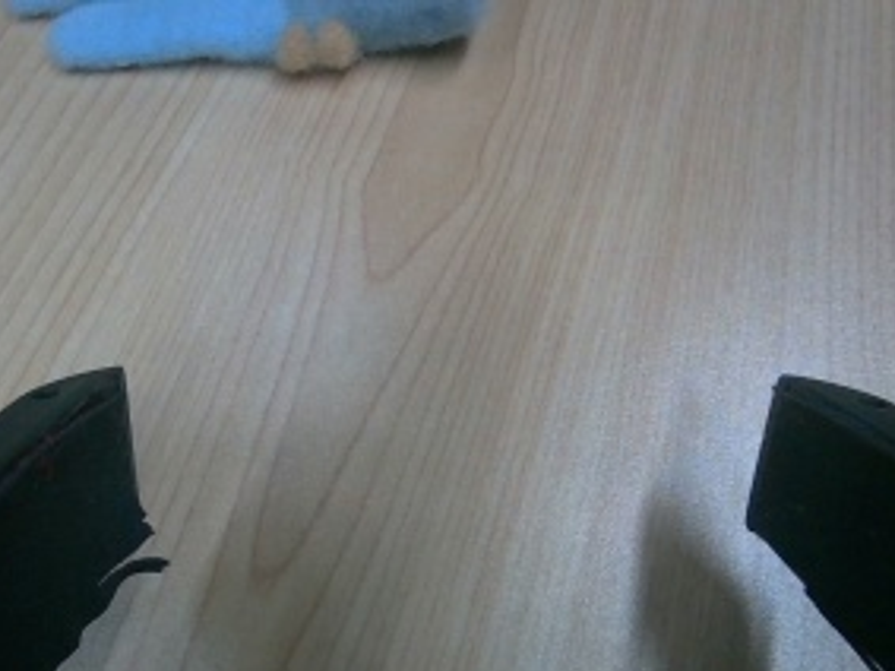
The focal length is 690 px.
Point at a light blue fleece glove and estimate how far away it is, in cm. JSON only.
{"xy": [302, 36], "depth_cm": 15.6}
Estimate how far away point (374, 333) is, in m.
0.13
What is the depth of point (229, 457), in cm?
11.8
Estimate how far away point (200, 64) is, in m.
0.17
